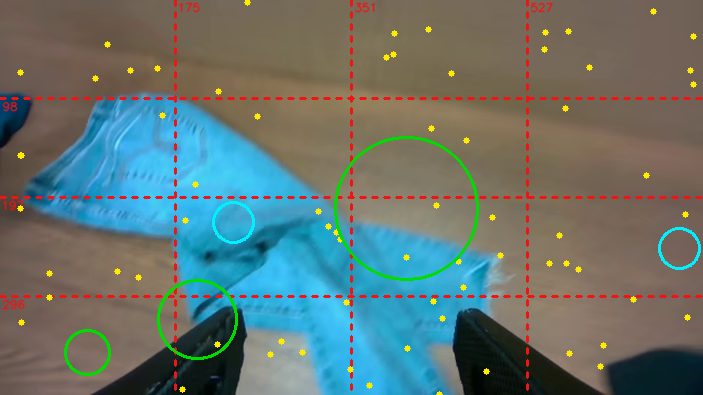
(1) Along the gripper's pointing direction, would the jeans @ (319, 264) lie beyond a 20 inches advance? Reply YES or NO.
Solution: NO
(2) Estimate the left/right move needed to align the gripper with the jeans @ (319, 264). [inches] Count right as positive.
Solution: -1.7
